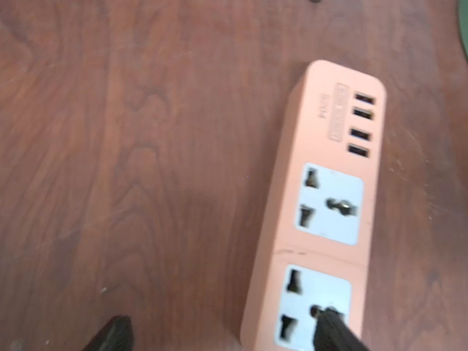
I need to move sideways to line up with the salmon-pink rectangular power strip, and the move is 4.0 cm right.
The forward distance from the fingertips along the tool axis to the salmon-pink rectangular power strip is 3.3 cm.
